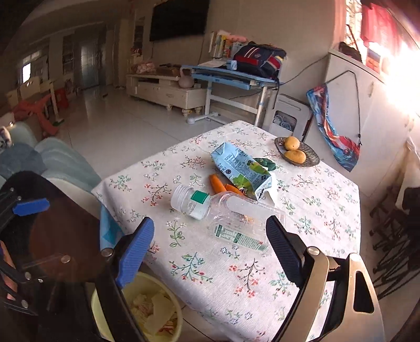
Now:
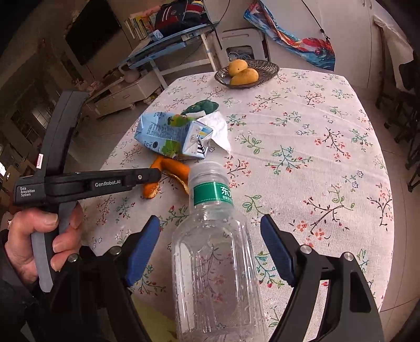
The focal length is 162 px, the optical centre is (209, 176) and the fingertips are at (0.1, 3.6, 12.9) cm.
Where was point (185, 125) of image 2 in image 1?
[263, 174]
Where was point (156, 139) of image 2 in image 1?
[231, 168]
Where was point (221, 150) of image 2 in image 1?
[270, 201]
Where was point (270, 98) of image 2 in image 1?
[306, 181]
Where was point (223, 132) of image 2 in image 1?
[274, 190]
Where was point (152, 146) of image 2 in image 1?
[225, 171]
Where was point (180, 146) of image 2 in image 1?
[251, 186]
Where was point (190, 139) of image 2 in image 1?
[263, 186]
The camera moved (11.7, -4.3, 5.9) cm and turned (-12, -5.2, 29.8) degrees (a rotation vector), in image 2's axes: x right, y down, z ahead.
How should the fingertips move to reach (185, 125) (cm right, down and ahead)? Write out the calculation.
In image 1: (263, 174)
Lens distortion: small
Corrected for the turn = (263, 174) rotated by (12, 5.2, -29.8) degrees = (264, 107)
Disparity in x = 264 − 185 = 79 px
Pixels from centre = 264 − 209 = 55 px
Depth = (focal length × move right − pixels from centre × move ahead) ÷ disparity = (162 × 11.7 − 55 × 5.9) ÷ 79 = (1895.4 − 324.5) ÷ 79 = 1570.9 ÷ 79 = 19.9 cm
Right of the camera ≈ -3.1 cm
Down from the camera ≈ -6.6 cm
From the fingertips = (right, down, depth) − fingertips = (-3.1, -6.6, 19.9) − (0.1, 3.6, 12.9) = (-3.2, -10.2, 7.0) cm
Between the fingers? no
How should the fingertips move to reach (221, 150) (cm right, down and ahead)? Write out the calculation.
In image 1: (270, 201)
Lens distortion: too large to triangulate
Depth ≈ 21.6 cm
Right of the camera = (x − centre x) × depth ÷ focal length = (221 − 209) × 21.6 ÷ 162 = 1.6 cm
Down from the camera = (y − centre y) × depth ÷ focal length = (150 − 176) × 21.6 ÷ 162 = -3.5 cm
From the fingertips = (right, down, depth) − fingertips = (1.6, -3.5, 21.6) − (0.1, 3.6, 12.9) = (1.5, -7.1, 8.7) cm
Between the fingers? no
